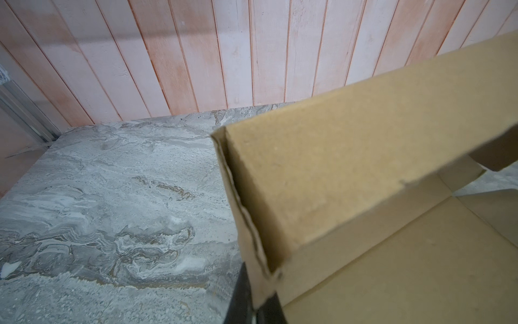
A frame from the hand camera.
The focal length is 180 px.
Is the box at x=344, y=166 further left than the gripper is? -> Nope
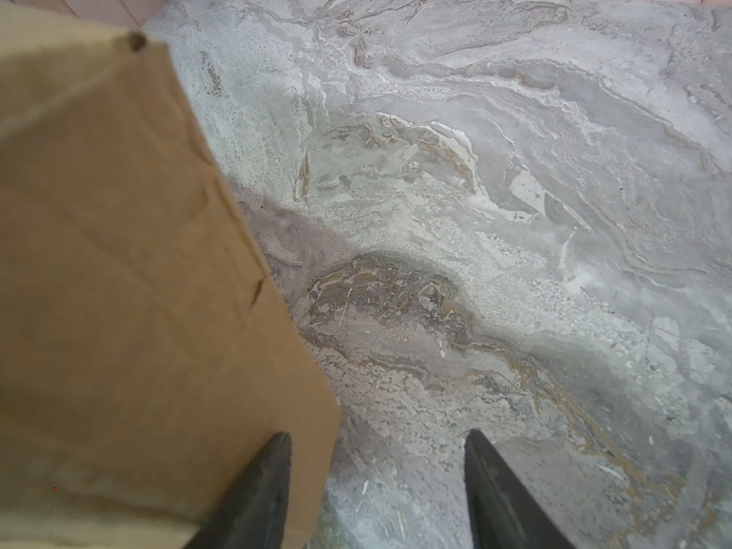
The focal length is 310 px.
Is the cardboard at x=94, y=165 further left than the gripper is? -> Yep
